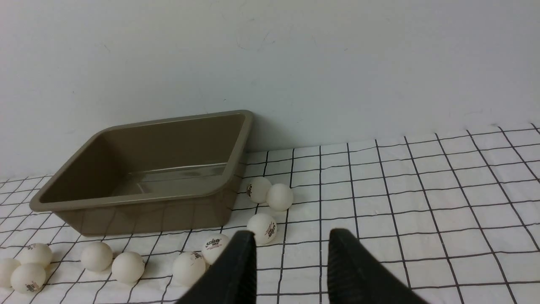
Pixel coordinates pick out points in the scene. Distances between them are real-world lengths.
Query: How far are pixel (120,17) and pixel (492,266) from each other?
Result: 24 in.
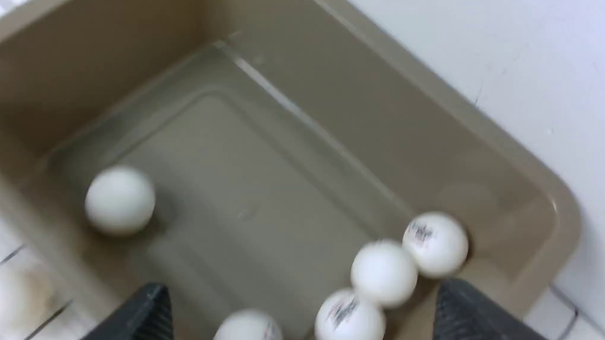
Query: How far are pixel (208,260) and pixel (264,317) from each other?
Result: 2 in.
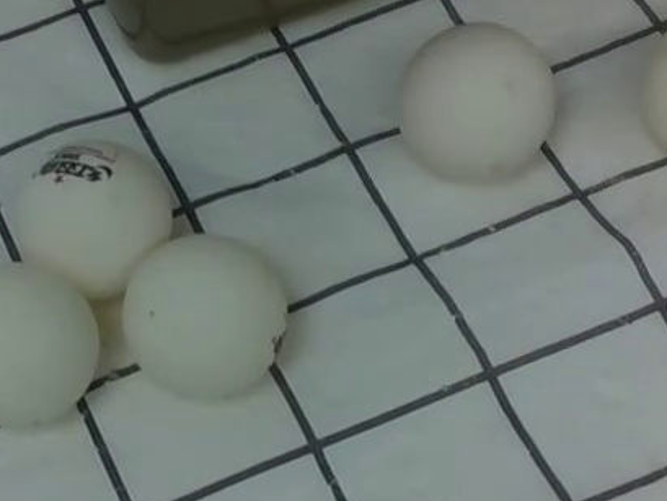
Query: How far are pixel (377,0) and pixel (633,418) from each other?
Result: 6 in.
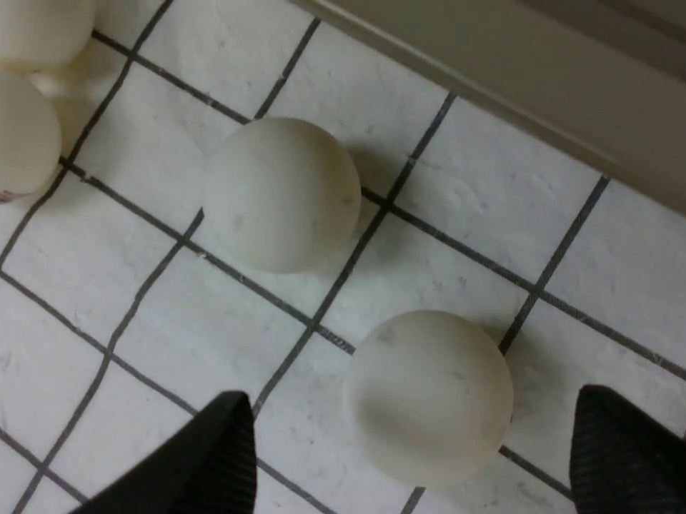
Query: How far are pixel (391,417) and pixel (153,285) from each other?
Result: 4 in.
